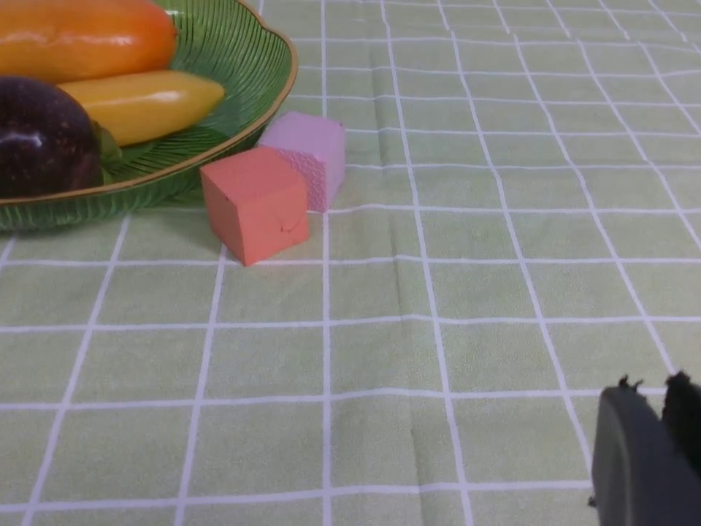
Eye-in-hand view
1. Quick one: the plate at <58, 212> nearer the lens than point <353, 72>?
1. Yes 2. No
1. Yes
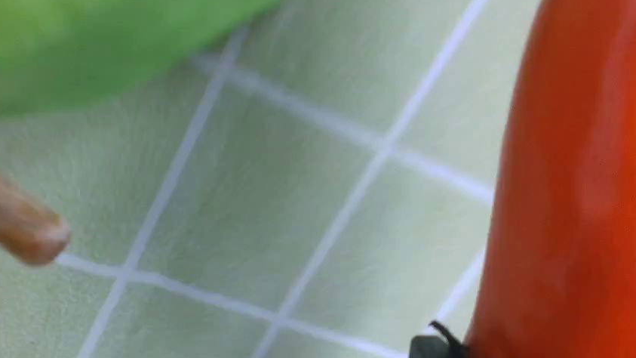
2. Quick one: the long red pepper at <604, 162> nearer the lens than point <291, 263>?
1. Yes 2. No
1. Yes
